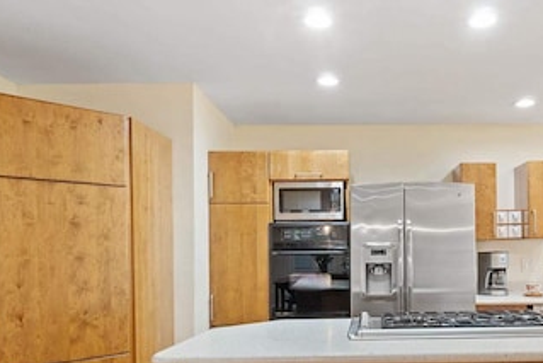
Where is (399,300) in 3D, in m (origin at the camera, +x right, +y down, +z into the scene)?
(0.96, 0.89, 3.77)

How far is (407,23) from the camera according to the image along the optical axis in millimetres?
2639

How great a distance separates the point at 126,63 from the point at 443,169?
2.67 metres

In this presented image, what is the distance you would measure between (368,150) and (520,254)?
1632 mm

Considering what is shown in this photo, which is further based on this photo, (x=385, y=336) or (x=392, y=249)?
(x=392, y=249)

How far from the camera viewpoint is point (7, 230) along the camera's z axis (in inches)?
107

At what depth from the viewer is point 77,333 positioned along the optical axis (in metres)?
2.81

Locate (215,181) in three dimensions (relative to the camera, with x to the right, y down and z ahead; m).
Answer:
(-0.39, 0.02, 4.01)

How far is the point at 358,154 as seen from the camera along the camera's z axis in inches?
183

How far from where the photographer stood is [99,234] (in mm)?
2948

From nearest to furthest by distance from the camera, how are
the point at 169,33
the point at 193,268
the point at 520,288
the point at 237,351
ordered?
the point at 237,351 < the point at 169,33 < the point at 193,268 < the point at 520,288

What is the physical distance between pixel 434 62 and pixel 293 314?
2000 mm

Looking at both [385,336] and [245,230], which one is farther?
[245,230]

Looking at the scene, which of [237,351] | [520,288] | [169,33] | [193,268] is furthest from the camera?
[520,288]

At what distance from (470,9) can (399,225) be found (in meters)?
1.80

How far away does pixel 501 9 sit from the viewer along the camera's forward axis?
2.43m

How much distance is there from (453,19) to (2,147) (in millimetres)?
2213

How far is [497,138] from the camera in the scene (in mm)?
4508

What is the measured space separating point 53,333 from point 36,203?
0.64 metres

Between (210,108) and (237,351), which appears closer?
(237,351)

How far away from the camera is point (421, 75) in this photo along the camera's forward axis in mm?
3355

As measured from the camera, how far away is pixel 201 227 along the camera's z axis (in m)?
3.77

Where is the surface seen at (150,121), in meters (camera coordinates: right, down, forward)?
(-0.76, -0.37, 3.74)
